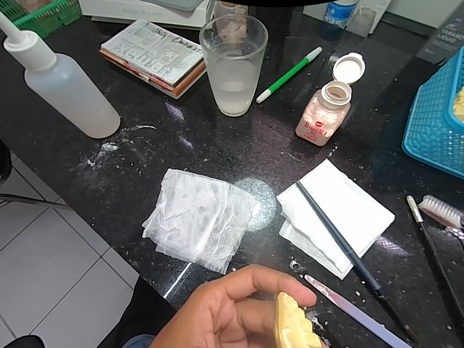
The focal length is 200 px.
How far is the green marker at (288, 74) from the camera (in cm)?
29.2
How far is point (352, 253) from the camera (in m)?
0.194
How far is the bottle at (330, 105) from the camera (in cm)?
22.7
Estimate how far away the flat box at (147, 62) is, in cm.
30.1
